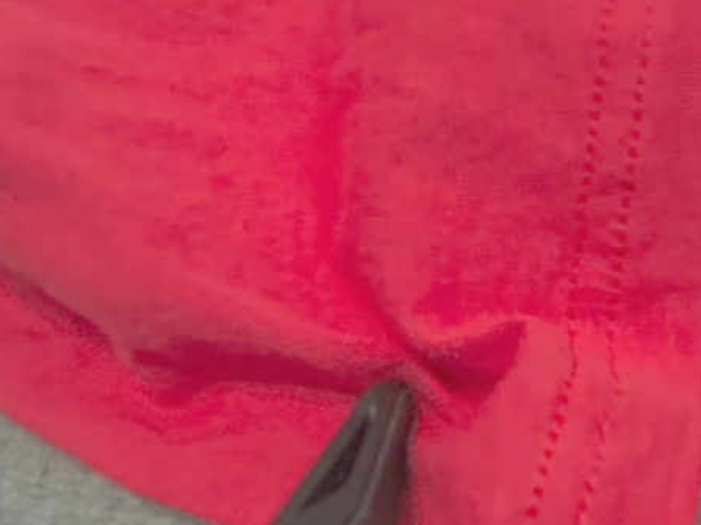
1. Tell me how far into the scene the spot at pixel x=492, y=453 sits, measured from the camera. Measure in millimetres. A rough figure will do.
around 85 millimeters
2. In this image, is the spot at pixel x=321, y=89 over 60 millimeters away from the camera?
yes
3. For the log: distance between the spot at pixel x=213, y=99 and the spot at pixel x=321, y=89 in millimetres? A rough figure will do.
around 16 millimeters
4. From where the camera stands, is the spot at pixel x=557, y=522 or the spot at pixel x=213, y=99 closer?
the spot at pixel x=557, y=522
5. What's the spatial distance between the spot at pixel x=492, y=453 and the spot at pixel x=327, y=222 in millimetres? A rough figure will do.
around 44 millimeters
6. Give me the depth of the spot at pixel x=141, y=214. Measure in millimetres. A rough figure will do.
around 119 millimeters
